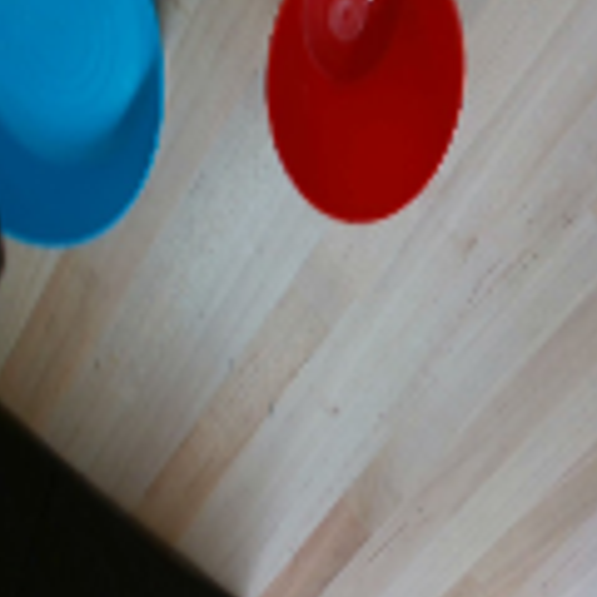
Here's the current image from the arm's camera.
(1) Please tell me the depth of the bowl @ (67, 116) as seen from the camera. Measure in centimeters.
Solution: 33 cm
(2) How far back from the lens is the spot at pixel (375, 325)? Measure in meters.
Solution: 0.37 m
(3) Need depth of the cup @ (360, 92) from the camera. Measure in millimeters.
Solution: 298 mm
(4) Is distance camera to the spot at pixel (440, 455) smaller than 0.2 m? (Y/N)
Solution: N
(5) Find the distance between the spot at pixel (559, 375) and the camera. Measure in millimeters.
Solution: 380 mm
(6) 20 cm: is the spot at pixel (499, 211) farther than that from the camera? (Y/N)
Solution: Y
